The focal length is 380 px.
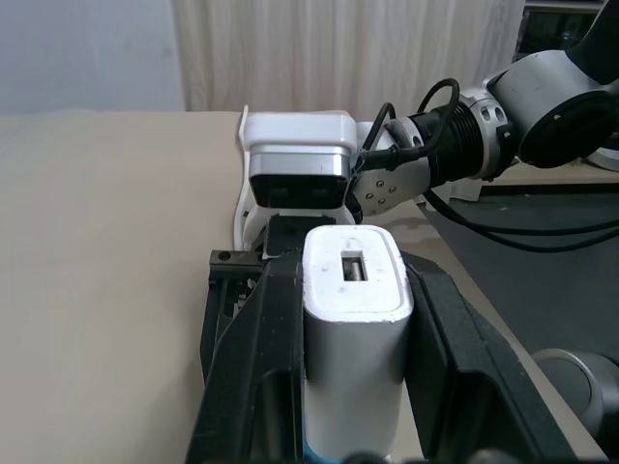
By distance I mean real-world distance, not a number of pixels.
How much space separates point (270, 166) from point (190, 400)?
0.399 ft

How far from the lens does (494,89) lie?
284 mm

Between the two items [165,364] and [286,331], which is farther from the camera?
[165,364]

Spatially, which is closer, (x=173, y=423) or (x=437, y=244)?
(x=173, y=423)

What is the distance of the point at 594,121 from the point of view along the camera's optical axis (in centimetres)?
25.1

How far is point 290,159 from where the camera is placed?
0.149m

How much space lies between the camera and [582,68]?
25.1cm

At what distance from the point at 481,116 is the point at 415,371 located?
0.236 meters

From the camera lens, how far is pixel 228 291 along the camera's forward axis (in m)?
0.184

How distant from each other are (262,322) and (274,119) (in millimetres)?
103

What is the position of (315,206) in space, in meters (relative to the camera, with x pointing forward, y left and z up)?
(0.175, -0.003, 0.012)

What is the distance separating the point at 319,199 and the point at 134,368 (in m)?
0.133

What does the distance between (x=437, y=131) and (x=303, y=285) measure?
0.201 meters

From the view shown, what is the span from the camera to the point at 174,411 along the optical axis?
18.0cm

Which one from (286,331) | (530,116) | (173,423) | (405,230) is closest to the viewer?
(286,331)

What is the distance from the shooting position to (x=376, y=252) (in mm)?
85

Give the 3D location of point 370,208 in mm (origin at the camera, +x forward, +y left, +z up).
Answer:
(278, -44, 18)

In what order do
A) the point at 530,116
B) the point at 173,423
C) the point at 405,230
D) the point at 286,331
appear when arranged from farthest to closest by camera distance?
the point at 405,230 → the point at 530,116 → the point at 173,423 → the point at 286,331

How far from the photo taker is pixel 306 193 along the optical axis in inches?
6.44

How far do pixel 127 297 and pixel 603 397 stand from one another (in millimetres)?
355

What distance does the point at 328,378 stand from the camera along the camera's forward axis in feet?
0.257

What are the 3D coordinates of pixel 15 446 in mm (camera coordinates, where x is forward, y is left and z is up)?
(165, 128, -93)

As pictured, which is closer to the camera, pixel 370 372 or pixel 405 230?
pixel 370 372
